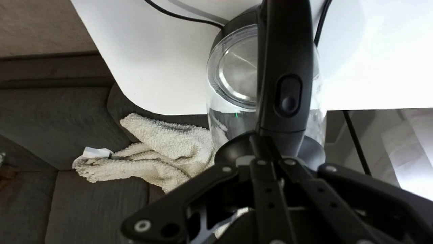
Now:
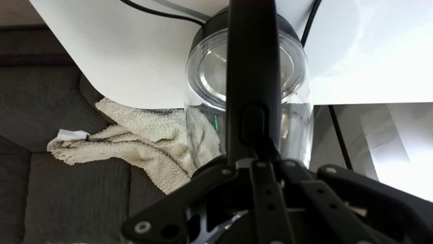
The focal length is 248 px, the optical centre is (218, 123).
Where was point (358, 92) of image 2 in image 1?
[374, 96]
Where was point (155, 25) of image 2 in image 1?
[180, 30]
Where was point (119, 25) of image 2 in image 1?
[149, 30]
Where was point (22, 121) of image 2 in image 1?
[52, 138]
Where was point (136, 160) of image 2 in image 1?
[155, 179]
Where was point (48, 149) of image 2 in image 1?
[73, 166]
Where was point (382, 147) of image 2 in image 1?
[408, 165]
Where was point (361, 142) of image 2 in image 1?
[385, 163]
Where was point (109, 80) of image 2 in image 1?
[136, 84]
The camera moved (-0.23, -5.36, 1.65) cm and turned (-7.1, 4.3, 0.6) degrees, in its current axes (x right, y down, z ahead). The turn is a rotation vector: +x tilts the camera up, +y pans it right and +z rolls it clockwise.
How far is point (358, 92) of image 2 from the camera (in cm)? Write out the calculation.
Match in image 1: (374, 96)
Lens distortion: small
Without the rotation = (374, 96) rotated by (7.1, -4.3, -0.6) degrees = (352, 65)
Shift in y = 65 - 92 = -27 px
Pixels from centre = 65 - 123 = -58 px
Depth = (focal length * move down - pixels from centre * move ahead) / shift = (248 * (-5.36) - (-58) * 1.65) / (-27) = (-1329.28 - (-95.7)) / (-27) = -1233.58 / (-27) = 45.7 cm
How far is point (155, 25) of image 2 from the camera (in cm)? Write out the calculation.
Match in image 1: (180, 30)
Lens distortion: small
Without the rotation = (180, 30) rotated by (7.1, -4.3, -0.6) degrees = (157, -8)
Shift in y = -8 - 25 = -33 px
Pixels from centre = -8 - 123 = -131 px
Depth = (focal length * move down - pixels from centre * move ahead) / shift = (248 * (-5.36) - (-131) * 1.65) / (-33) = (-1329.28 - (-216.15)) / (-33) = -1113.13 / (-33) = 33.7 cm
